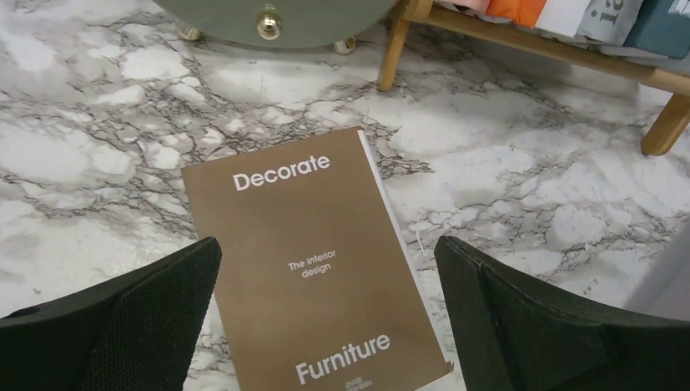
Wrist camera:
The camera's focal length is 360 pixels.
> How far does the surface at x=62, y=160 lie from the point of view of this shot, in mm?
305 mm
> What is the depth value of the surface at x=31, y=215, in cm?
28.8 cm
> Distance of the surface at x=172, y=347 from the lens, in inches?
4.2 in
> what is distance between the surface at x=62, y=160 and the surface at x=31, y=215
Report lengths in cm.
5.0 cm
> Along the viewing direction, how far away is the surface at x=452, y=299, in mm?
130 mm
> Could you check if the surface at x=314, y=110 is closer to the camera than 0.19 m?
no
